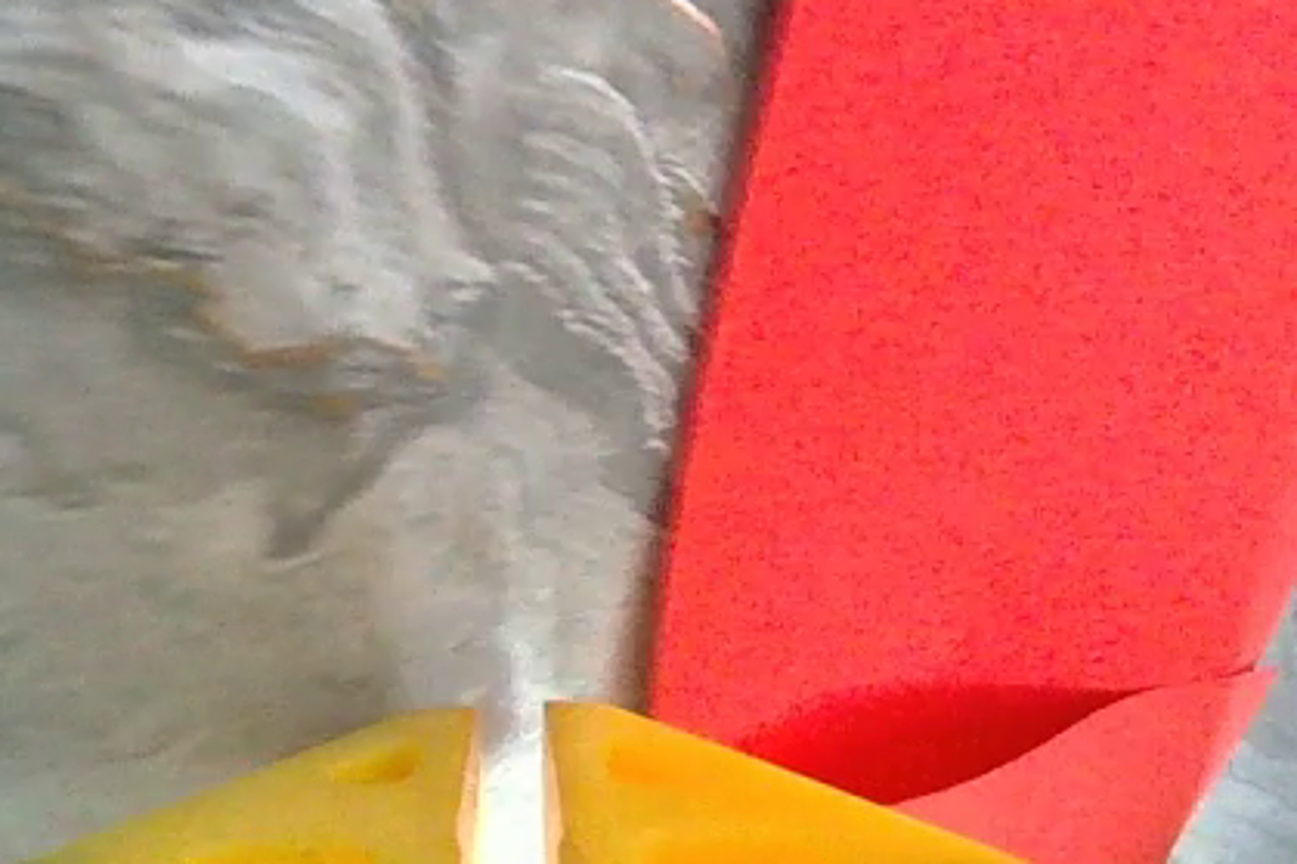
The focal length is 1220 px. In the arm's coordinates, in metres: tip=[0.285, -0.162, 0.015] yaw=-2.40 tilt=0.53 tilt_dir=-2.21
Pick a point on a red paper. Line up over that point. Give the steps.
Red paper: at (1088, 252)
Where the gripper would land: (482, 743)
Gap right in the image ≈ 0.057 m
Gap up in the image ≈ 0.033 m
Image right, in the arm's axes = (cos(yaw), sin(yaw)) = (cos(-2.40), sin(-2.40)) = (-0.737, -0.675)
Image up, in the arm's axes = (-sin(yaw), cos(yaw)) = (0.675, -0.737)
Move = gap right · image right + gap up · image up = 0.057 · (-0.737, -0.675) + 0.033 · (0.675, -0.737) = (-0.020, -0.063) m
New position = tip + move = (0.285, -0.162) + (-0.020, -0.063) = (0.265, -0.225) m
Length of the move = √((-0.020)² + (-0.063)²) = 0.066 m
Lined up already (within 0.02 m)? 0.066 ≥ 0.02, so no
